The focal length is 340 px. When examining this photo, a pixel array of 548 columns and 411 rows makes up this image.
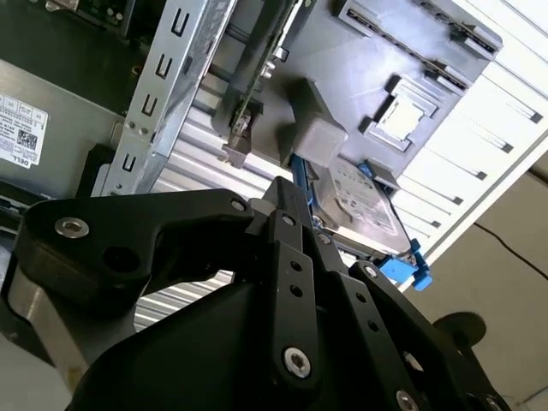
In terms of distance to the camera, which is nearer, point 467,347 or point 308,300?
point 308,300

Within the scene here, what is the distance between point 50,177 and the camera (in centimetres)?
21.4

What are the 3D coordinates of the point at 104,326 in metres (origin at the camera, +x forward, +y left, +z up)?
(0.066, 0.033, -0.024)

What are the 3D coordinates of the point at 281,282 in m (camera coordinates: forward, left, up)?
(0.082, -0.002, -0.019)

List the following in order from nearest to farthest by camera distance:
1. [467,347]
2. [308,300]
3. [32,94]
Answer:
[308,300] → [32,94] → [467,347]

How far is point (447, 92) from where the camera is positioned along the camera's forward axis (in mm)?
335

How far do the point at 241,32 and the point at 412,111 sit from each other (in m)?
0.183

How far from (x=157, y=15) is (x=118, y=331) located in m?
0.165

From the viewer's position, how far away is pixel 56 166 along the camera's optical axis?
210 mm

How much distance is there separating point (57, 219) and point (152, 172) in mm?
269

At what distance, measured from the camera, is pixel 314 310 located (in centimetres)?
7.8

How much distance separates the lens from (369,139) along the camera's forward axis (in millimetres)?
363

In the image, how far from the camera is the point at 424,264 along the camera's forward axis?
271 mm

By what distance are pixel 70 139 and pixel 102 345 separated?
0.177 m

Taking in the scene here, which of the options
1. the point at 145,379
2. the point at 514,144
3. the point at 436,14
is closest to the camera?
the point at 145,379

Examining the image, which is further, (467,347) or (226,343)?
(467,347)

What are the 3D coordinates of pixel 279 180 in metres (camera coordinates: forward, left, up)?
(0.156, -0.003, 0.011)

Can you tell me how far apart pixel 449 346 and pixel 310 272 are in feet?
0.142

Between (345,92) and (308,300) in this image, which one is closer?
(308,300)

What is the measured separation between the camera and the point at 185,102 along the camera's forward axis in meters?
0.337

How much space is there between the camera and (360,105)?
343 millimetres

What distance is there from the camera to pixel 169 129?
0.349m

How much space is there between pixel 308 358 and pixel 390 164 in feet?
1.138
